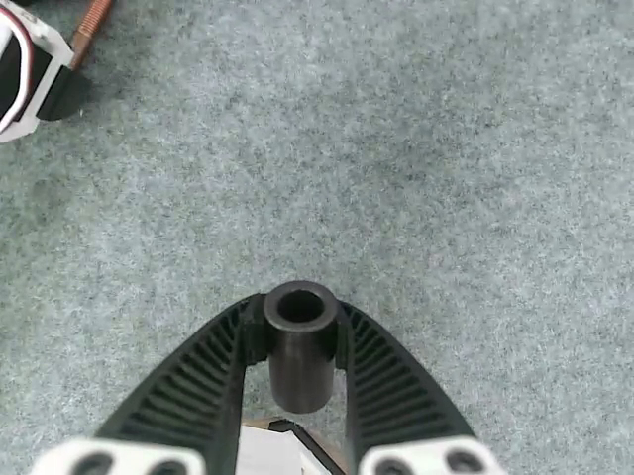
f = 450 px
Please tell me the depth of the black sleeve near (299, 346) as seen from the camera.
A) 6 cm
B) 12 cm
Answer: B
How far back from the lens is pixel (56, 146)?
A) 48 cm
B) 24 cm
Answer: B
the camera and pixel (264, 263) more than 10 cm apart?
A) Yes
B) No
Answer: A
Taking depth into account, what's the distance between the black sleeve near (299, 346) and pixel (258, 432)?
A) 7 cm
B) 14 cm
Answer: B
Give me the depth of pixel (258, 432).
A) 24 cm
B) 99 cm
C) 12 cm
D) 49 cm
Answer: A
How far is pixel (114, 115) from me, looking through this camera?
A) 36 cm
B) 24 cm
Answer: B
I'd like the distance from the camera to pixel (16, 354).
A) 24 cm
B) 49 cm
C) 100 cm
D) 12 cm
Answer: A
